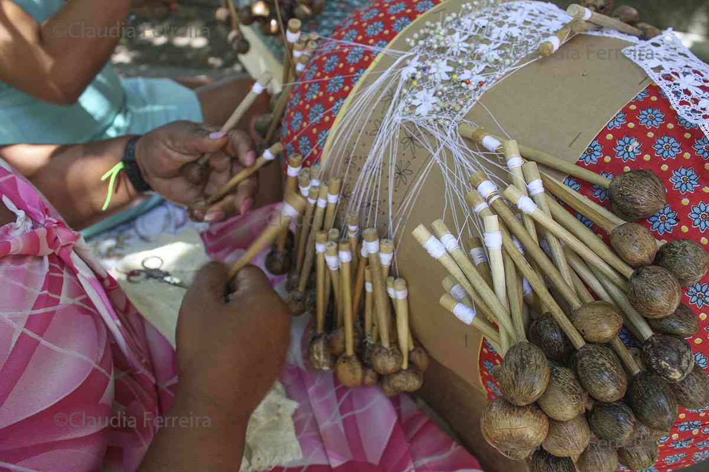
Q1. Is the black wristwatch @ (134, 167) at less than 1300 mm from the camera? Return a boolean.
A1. true

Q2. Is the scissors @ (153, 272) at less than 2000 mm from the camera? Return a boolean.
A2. true

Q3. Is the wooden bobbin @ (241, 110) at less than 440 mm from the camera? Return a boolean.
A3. false

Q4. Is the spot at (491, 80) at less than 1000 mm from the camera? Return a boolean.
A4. true

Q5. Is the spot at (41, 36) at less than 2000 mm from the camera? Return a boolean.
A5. true

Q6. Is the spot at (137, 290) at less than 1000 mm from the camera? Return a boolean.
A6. true

